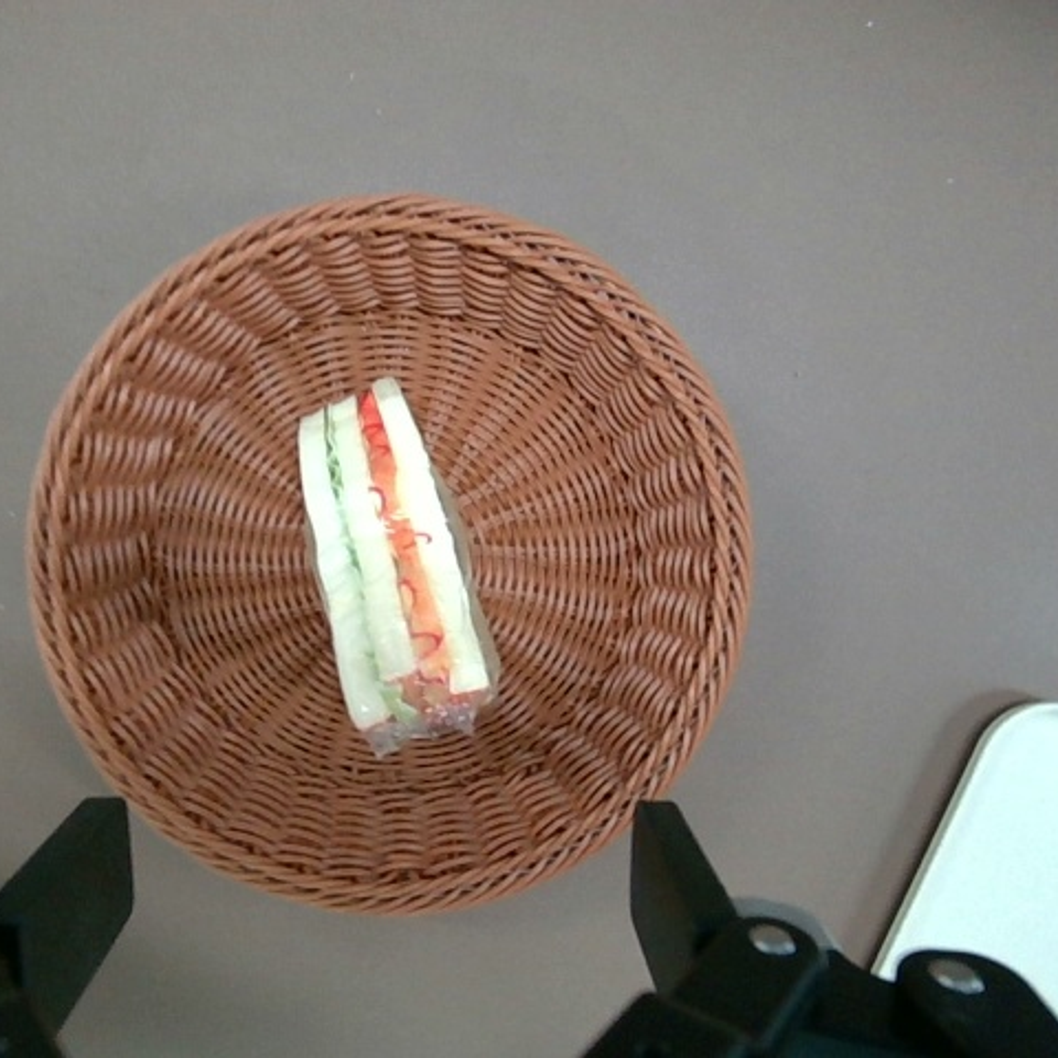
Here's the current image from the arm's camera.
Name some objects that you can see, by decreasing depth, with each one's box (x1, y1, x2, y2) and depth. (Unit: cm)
1. brown wicker basket: [29, 196, 749, 913]; 38.4 cm
2. wrapped sandwich: [298, 379, 498, 756]; 27.8 cm

